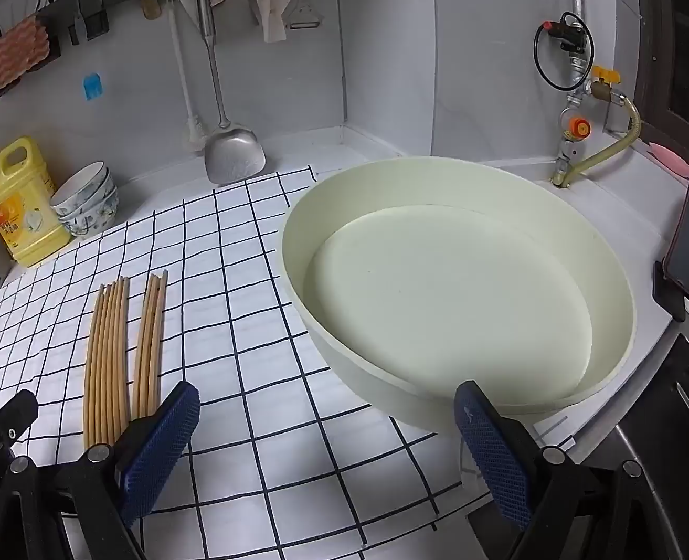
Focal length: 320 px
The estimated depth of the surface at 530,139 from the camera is 430 millimetres.
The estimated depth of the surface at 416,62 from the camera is 333 millimetres.
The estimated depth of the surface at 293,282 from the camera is 217 millimetres.
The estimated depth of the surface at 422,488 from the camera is 161 millimetres.
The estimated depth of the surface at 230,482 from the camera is 165 millimetres.
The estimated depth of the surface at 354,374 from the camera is 164 millimetres.
